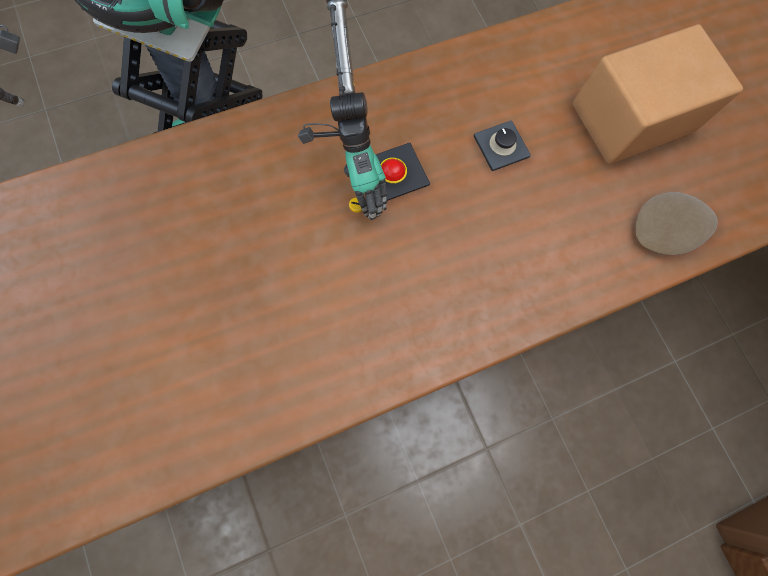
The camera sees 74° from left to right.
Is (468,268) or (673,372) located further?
(673,372)

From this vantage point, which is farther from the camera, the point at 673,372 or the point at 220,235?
the point at 673,372

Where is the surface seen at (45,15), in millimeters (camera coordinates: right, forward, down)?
(-1607, 2432, -1293)

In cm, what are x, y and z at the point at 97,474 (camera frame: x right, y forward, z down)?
(-58.3, 104.3, 38.0)

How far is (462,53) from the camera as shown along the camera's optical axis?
1.38m

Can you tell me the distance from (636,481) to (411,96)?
5.620 ft

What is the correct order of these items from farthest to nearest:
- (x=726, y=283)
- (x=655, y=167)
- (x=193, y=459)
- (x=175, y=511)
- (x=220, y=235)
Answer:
(x=726, y=283) > (x=175, y=511) > (x=655, y=167) > (x=220, y=235) > (x=193, y=459)

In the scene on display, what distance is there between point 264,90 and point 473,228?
62.80 inches

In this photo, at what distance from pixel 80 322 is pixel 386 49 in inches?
77.62

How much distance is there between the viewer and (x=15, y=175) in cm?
220.8

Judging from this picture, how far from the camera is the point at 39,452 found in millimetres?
1047

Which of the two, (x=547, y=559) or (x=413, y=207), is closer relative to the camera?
(x=413, y=207)

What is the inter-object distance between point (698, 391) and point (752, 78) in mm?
1278

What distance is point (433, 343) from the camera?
1.16 metres

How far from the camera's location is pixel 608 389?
211.6 centimetres

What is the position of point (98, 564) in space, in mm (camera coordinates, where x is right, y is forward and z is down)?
(-1022, 1833, 989)

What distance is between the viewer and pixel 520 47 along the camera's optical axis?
1392 mm

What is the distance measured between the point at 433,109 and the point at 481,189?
0.25 meters

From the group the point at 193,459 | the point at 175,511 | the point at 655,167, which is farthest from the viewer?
the point at 175,511

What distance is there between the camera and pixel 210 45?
1.40 m

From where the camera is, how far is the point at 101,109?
2.32 meters

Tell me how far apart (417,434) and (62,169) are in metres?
1.48

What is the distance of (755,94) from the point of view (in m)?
1.40
